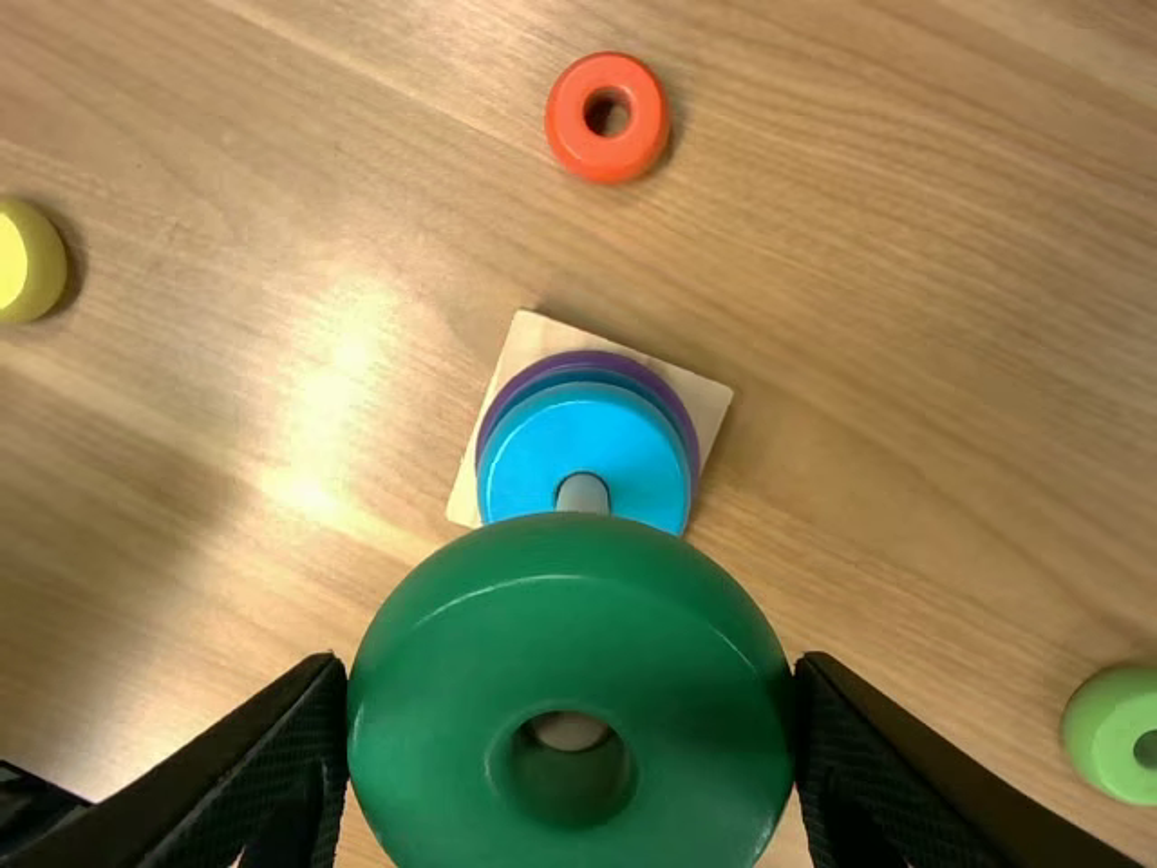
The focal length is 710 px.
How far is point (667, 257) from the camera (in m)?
0.265
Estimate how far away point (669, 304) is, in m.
0.268
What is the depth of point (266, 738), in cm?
7.2
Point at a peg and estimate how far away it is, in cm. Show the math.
Location: (583, 494)
Opposite edges: (558, 490), (608, 495)
Span in pixels = sqrt((608 - 558)^2 + (495 - 490)^2) = 50 px
Real span ≈ 1.4 cm
Depth = focal length * real span / span in pixels = 710 * 1.4 / 50 = 19.9 cm
